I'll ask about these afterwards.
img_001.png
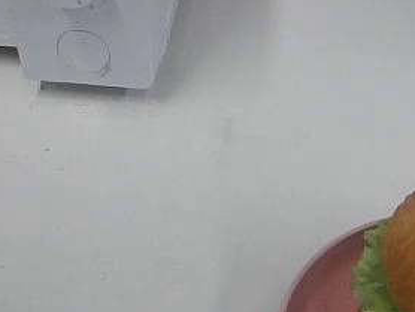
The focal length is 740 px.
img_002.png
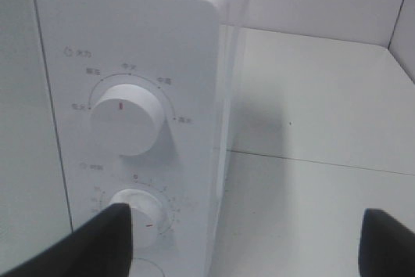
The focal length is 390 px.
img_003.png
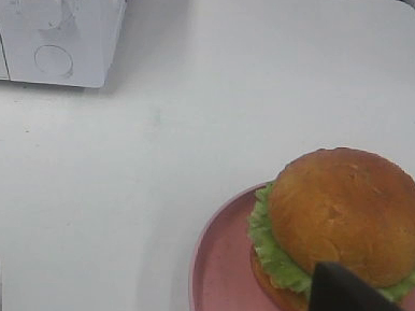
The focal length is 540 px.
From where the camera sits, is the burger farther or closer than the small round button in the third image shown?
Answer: Closer
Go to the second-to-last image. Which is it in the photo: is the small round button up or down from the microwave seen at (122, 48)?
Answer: Down
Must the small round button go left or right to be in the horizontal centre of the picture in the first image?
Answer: Right
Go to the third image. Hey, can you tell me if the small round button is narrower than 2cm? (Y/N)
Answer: N
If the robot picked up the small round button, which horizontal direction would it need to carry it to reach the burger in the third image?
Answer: Right
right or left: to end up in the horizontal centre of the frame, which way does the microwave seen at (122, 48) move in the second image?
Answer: Right
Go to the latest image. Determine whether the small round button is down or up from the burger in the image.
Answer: Up
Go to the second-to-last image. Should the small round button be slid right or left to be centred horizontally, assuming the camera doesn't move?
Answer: Right
